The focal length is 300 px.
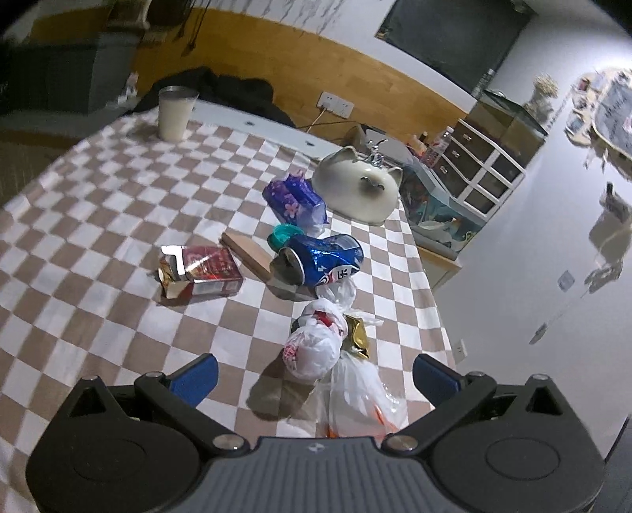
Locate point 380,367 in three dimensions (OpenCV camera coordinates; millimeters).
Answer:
(80, 97, 348)

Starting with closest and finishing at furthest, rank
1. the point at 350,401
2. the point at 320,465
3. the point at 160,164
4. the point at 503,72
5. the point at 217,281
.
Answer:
the point at 320,465 < the point at 350,401 < the point at 217,281 < the point at 160,164 < the point at 503,72

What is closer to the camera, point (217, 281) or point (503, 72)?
point (217, 281)

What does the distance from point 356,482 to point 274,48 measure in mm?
1540

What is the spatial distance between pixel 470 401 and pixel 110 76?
63.80 inches

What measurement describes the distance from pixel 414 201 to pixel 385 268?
76.9cm

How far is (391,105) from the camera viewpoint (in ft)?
4.066

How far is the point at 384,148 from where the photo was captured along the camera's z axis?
1.134 meters

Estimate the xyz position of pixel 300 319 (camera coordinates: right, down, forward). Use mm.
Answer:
(-17, 34, 327)

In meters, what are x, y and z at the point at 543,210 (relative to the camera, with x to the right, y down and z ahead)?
(0.838, -0.286, 0.812)

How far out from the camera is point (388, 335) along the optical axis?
38.9 cm

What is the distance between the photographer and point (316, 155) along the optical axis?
718 mm

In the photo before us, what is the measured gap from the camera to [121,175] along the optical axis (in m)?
0.381

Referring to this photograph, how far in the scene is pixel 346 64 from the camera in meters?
1.096

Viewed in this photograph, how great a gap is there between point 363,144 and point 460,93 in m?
0.705

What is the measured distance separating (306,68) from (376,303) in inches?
50.32

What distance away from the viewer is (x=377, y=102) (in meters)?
1.230

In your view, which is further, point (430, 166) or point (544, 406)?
point (430, 166)

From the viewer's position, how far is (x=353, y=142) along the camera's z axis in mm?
1287

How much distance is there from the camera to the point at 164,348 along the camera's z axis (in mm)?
254

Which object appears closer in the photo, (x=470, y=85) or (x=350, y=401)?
(x=350, y=401)

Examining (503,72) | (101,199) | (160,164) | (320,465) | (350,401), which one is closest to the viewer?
(320,465)

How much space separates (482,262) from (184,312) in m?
1.167
